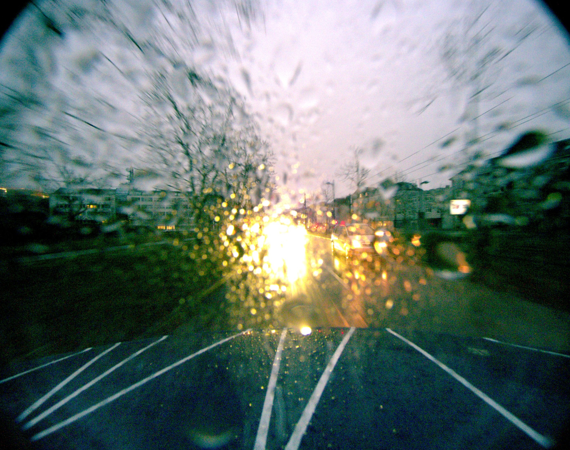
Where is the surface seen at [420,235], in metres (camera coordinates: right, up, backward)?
(15.29, -0.92, -22.73)

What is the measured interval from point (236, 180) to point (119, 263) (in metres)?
6.70

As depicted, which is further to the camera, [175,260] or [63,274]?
[175,260]

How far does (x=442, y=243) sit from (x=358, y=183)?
7264mm

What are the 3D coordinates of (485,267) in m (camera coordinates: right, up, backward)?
(6.23, -1.25, -6.27)

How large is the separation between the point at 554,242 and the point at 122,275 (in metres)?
22.0

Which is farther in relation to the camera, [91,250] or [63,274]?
[91,250]

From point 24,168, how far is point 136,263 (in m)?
4.67

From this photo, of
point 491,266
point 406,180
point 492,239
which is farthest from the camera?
point 406,180

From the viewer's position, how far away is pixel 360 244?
9137 millimetres

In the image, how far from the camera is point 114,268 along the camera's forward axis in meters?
7.85

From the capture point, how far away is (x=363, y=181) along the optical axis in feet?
52.9

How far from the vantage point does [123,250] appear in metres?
13.4

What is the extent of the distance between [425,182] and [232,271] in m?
24.2

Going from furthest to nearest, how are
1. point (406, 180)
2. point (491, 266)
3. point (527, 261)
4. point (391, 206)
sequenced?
point (391, 206) → point (406, 180) → point (527, 261) → point (491, 266)

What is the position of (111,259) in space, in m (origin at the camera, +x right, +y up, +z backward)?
(-8.74, -1.61, -10.05)

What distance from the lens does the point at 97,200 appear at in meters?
38.4

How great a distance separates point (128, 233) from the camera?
43.4 metres

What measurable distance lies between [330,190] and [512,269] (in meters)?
21.7

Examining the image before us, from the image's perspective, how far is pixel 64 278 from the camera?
6.26 metres

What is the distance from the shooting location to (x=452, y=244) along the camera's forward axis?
13.7 meters

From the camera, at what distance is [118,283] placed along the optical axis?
578cm

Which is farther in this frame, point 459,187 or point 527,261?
point 459,187
